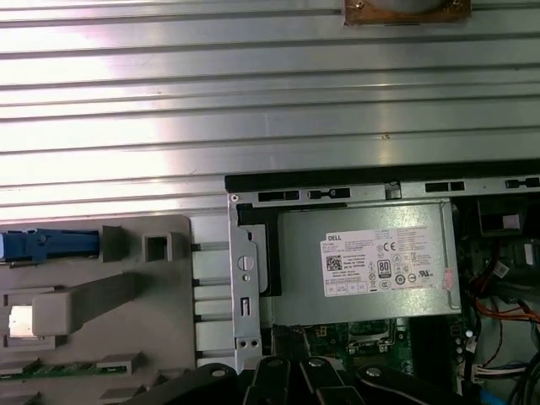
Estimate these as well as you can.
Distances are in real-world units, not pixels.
Operator: Tell me how far it is between point (183, 177) and point (47, 55). Use a full sentence.
Robot: The 3D distance between point (183, 177) and point (47, 55) comes to 22.1 centimeters.
Operator: What is the Euclidean distance between point (164, 66) and point (121, 40)? Use a full sentence.
Robot: Measured in 3D, the distance from point (164, 66) to point (121, 40) is 6.2 centimeters.
Operator: Depth reading at point (164, 66)? Use a full sentence.
Robot: In this image, the depth of point (164, 66) is roughly 39.6 centimeters.
Operator: i need the depth for point (396, 132)
Use a full sentence.
Robot: The distance between the lens and point (396, 132) is 39.8 centimeters.
Operator: Depth to point (157, 153), please. Use a full sentence.
Robot: The scene depth at point (157, 153) is 38.8 centimeters.
Operator: Point (47, 55) is less than 20 centimeters from camera, true?
Robot: no
Operator: How far away from the viewer does point (183, 177) sit? Use a full sentence.
Robot: From the look of it, point (183, 177) is 38.6 centimeters from the camera.
